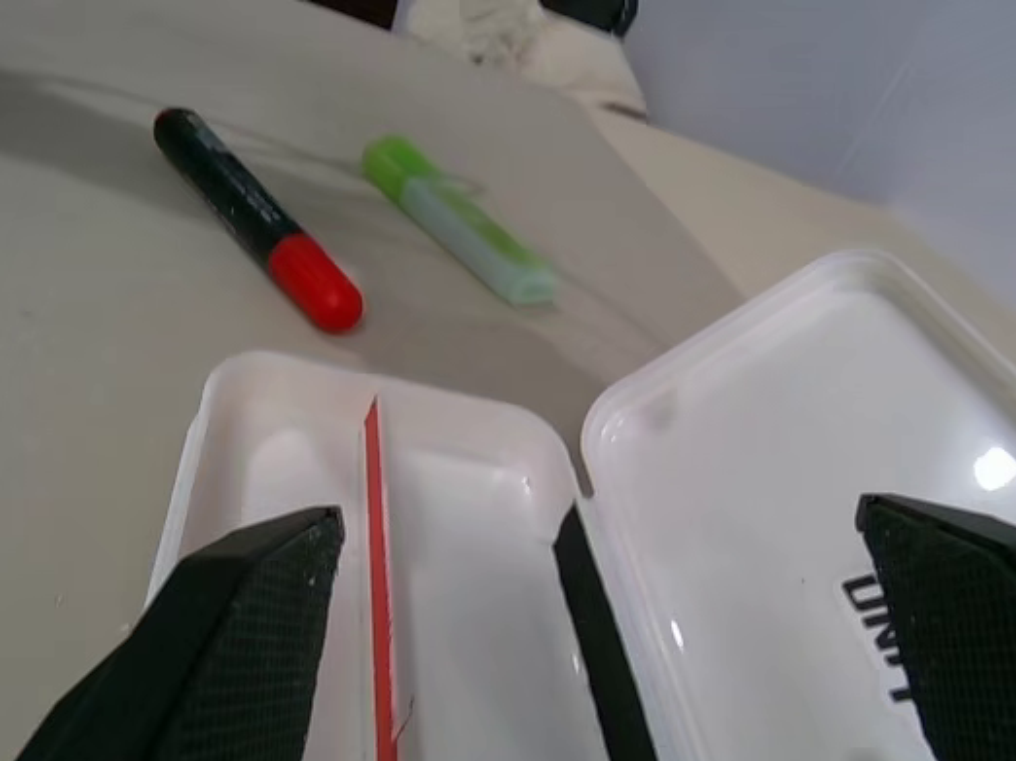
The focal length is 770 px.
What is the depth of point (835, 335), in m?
0.18
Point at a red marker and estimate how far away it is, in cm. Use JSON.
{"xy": [252, 218], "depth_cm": 25.3}
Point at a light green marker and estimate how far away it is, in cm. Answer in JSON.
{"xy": [456, 218], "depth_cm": 31.2}
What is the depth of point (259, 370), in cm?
18.9
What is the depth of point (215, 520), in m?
0.16
